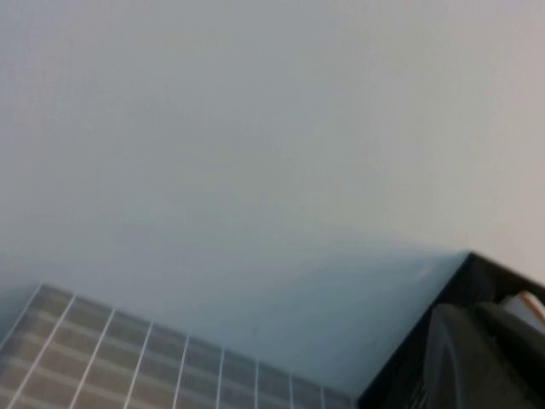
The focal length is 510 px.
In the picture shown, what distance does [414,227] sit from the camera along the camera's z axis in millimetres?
613

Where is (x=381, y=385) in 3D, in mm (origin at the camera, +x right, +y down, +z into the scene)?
(149, 230, 683)

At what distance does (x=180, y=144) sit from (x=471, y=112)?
1.032ft

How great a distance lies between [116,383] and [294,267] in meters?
0.239

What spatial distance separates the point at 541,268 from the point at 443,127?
0.236 metres

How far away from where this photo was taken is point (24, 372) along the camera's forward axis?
1.669 feet

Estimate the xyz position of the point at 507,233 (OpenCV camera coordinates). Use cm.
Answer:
(28.5, 2.7, 62.2)

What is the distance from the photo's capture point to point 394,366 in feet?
2.211

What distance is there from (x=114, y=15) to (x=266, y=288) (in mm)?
351

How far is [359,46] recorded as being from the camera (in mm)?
522

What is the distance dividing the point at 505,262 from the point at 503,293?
0.142 feet

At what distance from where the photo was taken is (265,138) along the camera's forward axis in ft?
1.837

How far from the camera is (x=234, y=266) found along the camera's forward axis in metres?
0.628

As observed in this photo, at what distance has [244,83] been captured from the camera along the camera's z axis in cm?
53.4

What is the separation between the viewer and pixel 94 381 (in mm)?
540

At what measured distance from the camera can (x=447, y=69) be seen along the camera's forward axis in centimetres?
53.6

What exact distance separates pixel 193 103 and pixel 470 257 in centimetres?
37.4

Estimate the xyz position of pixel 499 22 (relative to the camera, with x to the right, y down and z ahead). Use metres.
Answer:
(0.230, -0.189, 0.518)
